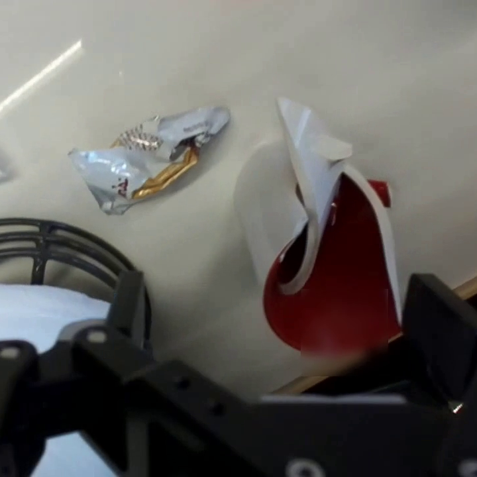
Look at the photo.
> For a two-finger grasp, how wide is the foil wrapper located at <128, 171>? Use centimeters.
about 3.8 centimeters
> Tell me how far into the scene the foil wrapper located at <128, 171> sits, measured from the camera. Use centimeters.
about 26.6 centimeters
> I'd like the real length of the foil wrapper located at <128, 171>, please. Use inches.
about 3.1 inches
